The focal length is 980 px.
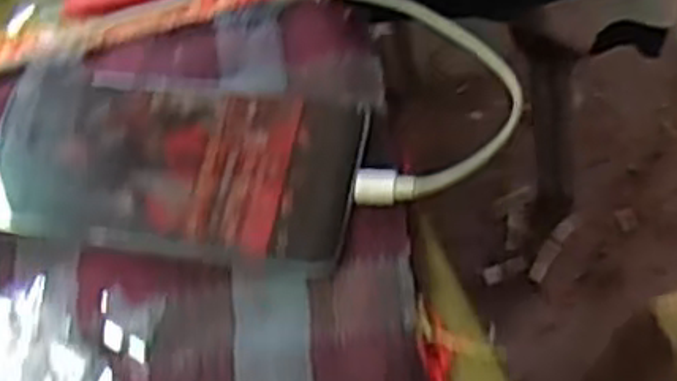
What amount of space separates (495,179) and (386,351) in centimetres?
87.4

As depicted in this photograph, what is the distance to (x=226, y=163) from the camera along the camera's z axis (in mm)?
394

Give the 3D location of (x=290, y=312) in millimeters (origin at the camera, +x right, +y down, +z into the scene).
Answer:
(-18, 45, 367)

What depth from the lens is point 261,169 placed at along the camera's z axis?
390mm

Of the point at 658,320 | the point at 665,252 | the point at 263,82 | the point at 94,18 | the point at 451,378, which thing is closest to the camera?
the point at 451,378

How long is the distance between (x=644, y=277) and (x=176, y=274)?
859mm

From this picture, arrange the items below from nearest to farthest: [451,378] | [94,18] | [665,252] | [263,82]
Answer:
[451,378] → [263,82] → [94,18] → [665,252]

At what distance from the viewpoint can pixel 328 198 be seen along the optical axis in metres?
0.38

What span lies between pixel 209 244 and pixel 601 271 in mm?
835

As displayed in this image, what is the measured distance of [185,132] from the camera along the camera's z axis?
0.41 metres

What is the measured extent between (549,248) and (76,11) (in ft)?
2.66

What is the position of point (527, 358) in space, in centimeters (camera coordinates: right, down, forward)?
(22.1, 19.6, 114.2)

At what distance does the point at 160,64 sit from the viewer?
1.412 feet

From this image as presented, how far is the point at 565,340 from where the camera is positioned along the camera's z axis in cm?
113.6

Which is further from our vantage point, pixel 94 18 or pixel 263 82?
pixel 94 18

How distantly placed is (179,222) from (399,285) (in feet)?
0.30

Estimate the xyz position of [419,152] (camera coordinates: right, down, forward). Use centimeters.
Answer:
(10.0, -4.7, 119.8)

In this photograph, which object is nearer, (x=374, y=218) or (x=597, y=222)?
(x=374, y=218)

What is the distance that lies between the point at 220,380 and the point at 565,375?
0.84 meters

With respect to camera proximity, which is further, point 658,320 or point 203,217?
point 658,320

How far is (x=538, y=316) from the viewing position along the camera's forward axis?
1.14 meters

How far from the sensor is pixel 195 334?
1.216 feet

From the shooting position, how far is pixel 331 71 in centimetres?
40.7
